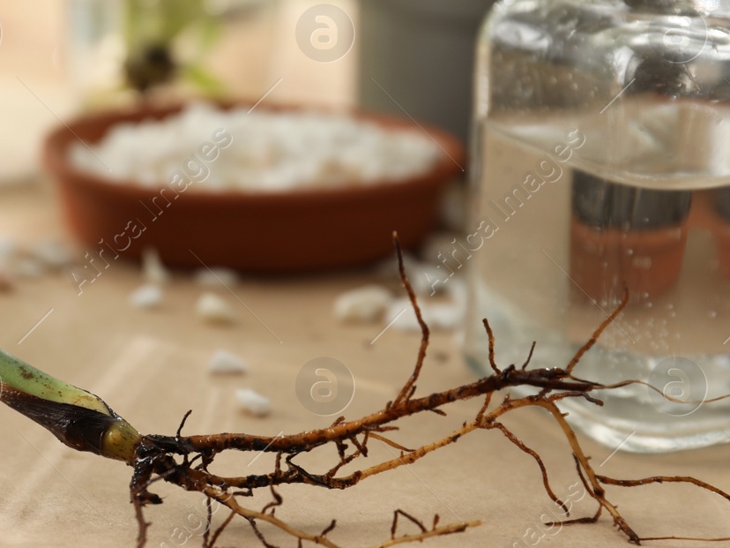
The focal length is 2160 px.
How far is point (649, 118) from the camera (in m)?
0.50
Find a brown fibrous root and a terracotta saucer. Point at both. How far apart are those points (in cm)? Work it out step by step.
Brown fibrous root: pixel (361, 467), depth ≈ 50.2 cm
Terracotta saucer: pixel (247, 214), depth ≈ 60.6 cm
Gap across the image ≈ 6.2 cm
Depth gap = 60.6 - 50.2 = 10.4 cm
Distance = √(gap across the image² + depth gap²) = √(6.2² + 10.4²) = 12.1 cm
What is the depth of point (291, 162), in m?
0.63
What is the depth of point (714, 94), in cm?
50.0
